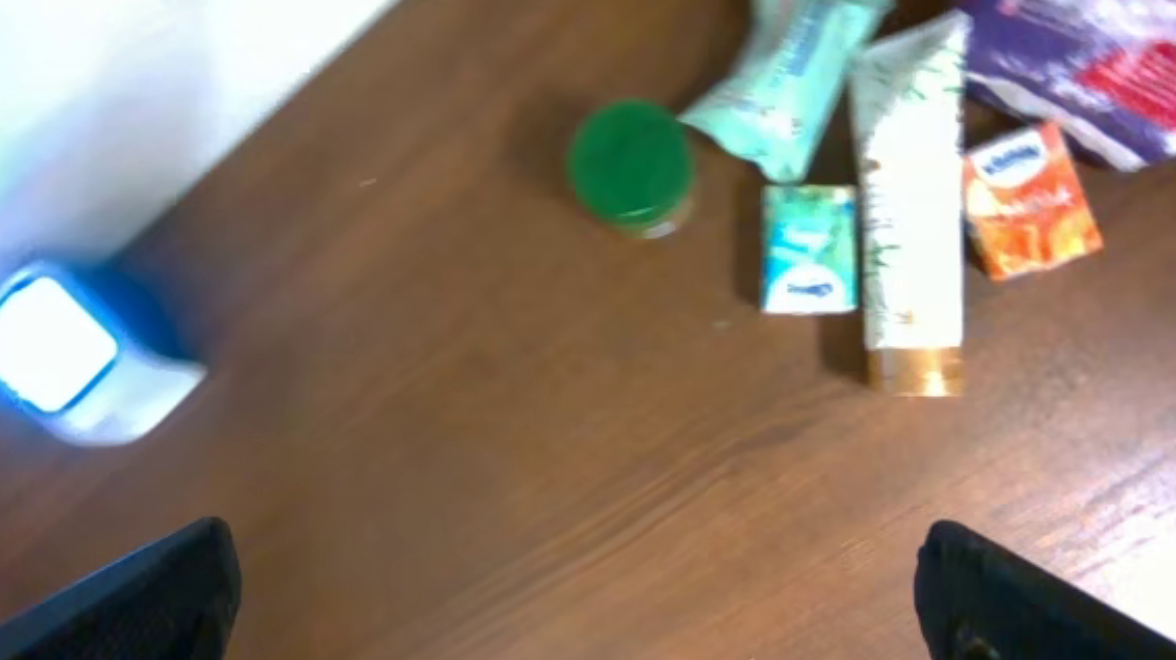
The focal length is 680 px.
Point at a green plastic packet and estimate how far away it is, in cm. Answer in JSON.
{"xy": [763, 113], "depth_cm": 39.9}
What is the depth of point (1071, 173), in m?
0.368
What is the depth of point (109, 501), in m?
0.553
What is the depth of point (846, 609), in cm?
41.1
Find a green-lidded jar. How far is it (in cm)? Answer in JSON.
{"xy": [628, 158], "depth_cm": 37.0}
